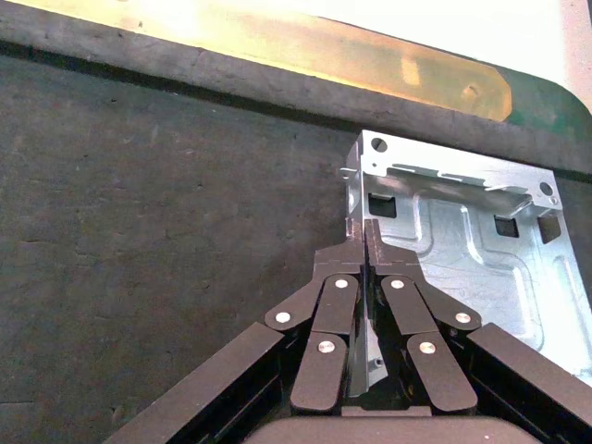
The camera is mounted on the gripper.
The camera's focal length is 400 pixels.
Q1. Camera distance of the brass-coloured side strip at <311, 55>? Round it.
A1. 0.21 metres

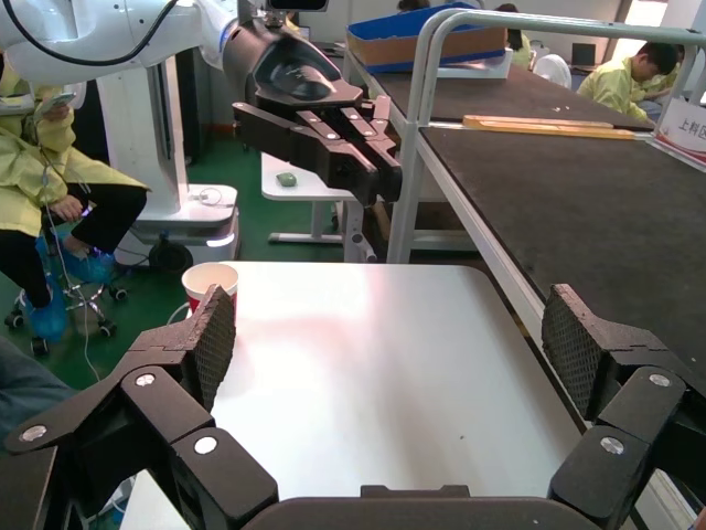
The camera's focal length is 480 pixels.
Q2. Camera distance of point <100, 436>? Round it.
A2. 0.09 metres

